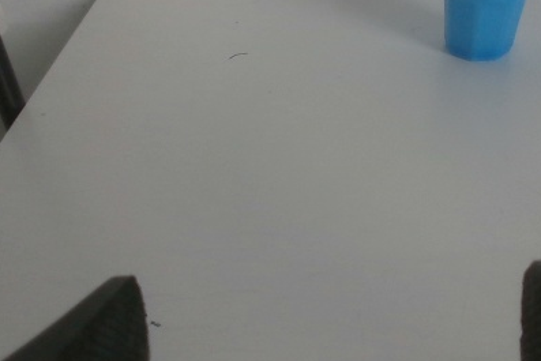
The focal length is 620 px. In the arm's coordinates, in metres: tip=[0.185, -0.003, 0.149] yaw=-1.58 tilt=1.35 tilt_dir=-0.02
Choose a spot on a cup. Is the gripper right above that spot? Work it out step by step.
Cup: at (474, 19)
Where the gripper would land: below the image
Offset right in the image ~ 0.112 m
Offset up in the image ~ 0.339 m
Image right, in the arm's axes = (cos(yaw), sin(yaw)) = (cos(-1.58), sin(-1.58)) = (-0.009, -1.000)
Image up, in the arm's axes = (-sin(yaw), cos(yaw)) = (1.000, -0.009)
Move = offset right * image right + offset up * image up = 0.112 * (-0.009, -1.000) + 0.339 * (1.000, -0.009) = (0.338, -0.115) m
New position = tip + move = (0.185, -0.003) + (0.338, -0.115) = (0.523, -0.118) m
Length of the move = sqrt(0.338**2 + (-0.115)**2) = 0.357 m
Lined up (within 0.02 m)? 0.357 >= 0.02, so no
